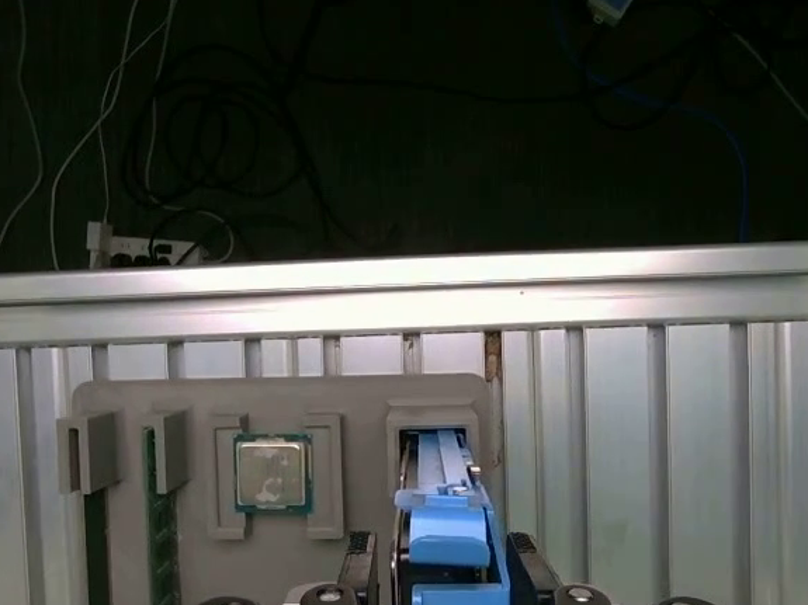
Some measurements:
If the camera pans right, will the processor chip at (273, 462) drift toward the middle of the frame?
no
Cropping away the half of the image without the part of the grey parts tray at (225, 550), which half would be kept, left or right?
left
A hand reaching in from which edge of the photo is less likely to knock the grey parts tray at (225, 550), right or left?
right
